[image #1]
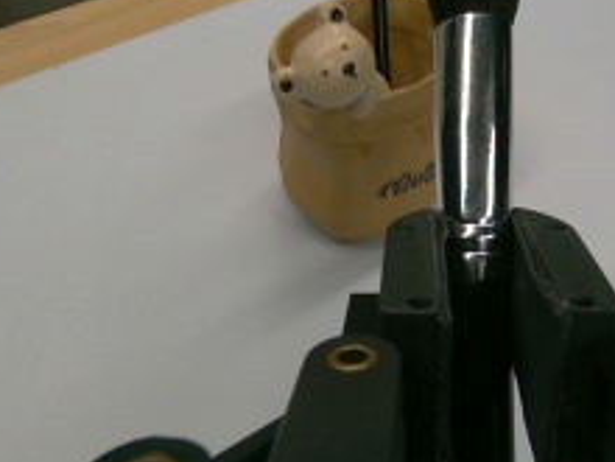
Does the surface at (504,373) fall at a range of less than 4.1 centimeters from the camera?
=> no
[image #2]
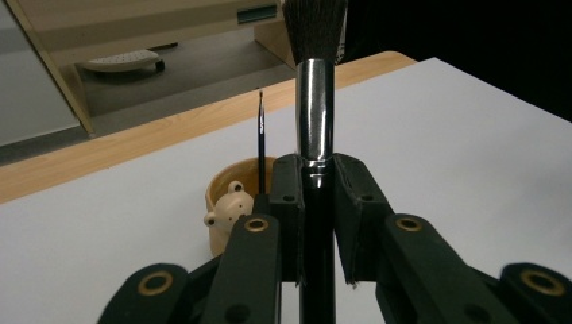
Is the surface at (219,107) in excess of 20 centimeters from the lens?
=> yes
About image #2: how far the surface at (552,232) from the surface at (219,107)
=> about 45.2 centimeters
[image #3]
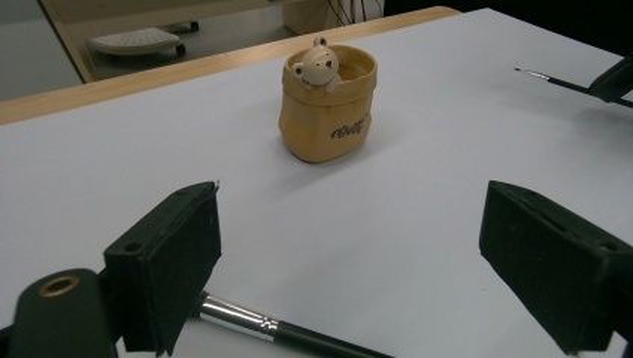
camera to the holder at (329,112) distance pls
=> about 25.7 centimeters
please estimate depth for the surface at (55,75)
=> about 115.1 centimeters
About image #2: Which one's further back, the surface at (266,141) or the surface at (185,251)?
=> the surface at (266,141)
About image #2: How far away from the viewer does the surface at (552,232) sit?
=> about 29.5 centimeters
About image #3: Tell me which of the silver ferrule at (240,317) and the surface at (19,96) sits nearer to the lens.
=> the silver ferrule at (240,317)
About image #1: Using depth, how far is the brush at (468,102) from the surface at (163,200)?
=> about 23.6 centimeters
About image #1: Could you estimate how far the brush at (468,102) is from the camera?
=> about 8.6 centimeters
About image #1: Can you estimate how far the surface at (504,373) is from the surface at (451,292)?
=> about 1.4 centimeters
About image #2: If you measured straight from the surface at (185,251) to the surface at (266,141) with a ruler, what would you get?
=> about 17.4 centimeters
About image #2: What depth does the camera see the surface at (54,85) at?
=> about 113.6 centimeters
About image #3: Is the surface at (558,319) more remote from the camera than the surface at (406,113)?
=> no
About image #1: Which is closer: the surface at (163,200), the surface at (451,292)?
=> the surface at (451,292)
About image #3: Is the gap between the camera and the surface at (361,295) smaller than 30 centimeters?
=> yes
